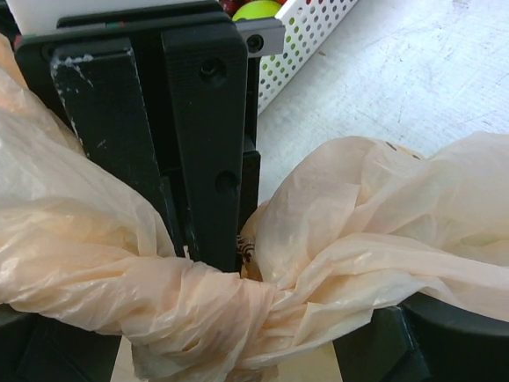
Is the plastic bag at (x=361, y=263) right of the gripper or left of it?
Right
